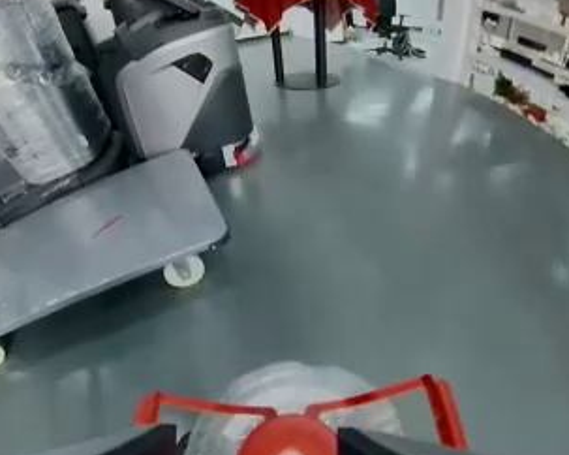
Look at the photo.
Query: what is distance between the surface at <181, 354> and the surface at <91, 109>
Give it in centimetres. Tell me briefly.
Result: Straight line: 119.6 cm.
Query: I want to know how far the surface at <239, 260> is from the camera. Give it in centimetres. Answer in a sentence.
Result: The depth is 91.8 cm.
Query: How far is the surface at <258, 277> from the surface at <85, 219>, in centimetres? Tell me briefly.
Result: Best guess: 65.6 cm.
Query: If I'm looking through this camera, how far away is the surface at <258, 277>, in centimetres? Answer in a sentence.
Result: I'd estimate 85.6 cm.
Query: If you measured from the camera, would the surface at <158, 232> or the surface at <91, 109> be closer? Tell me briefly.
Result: Going with the surface at <158, 232>.
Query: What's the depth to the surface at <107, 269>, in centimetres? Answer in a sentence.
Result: The depth is 67.9 cm.
